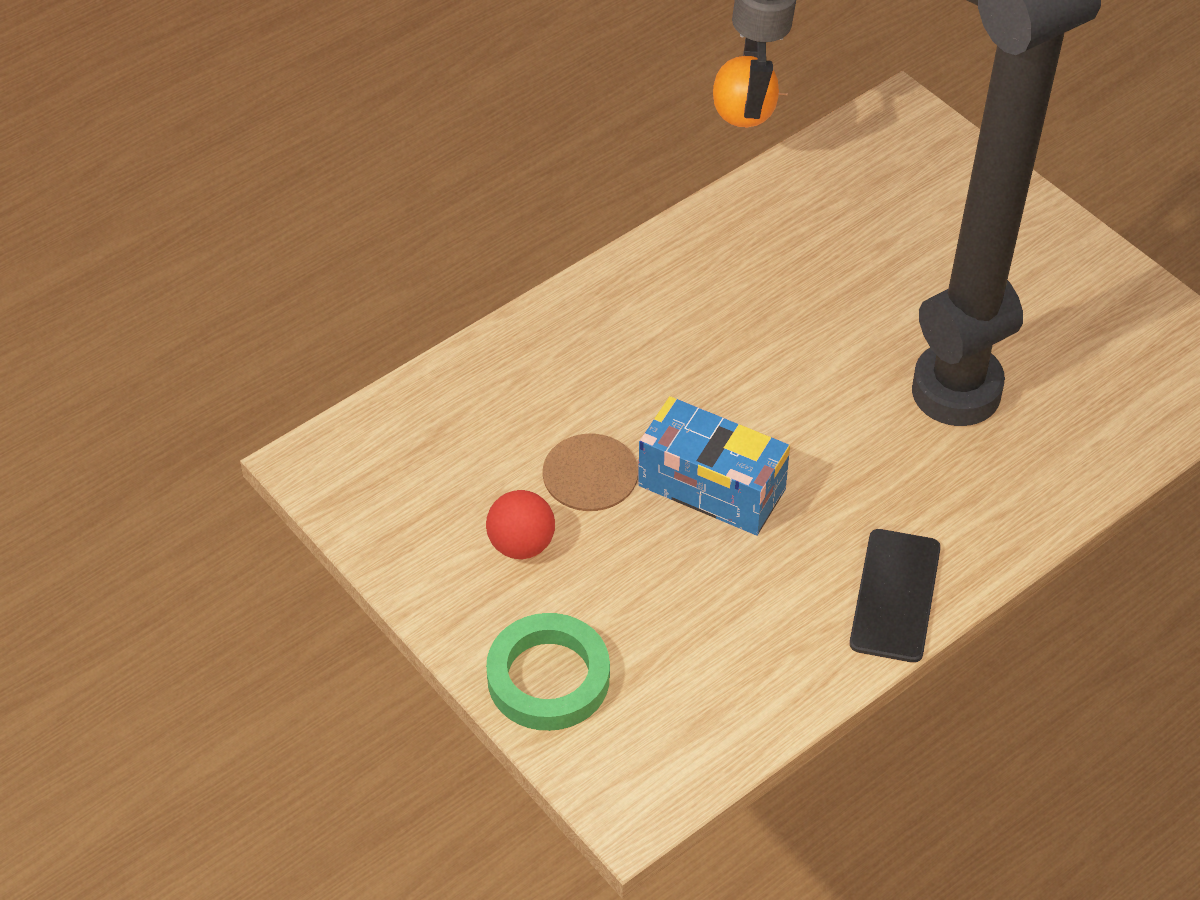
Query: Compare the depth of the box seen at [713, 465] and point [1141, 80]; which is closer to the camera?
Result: the box seen at [713, 465]
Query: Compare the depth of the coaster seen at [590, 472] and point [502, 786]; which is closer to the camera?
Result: the coaster seen at [590, 472]
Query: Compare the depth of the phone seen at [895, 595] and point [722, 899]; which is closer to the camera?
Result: the phone seen at [895, 595]
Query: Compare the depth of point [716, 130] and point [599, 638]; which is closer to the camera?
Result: point [599, 638]
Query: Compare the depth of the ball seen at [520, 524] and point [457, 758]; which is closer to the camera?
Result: the ball seen at [520, 524]
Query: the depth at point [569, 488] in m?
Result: about 2.21 m
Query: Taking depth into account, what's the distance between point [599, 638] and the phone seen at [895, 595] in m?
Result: about 0.29 m
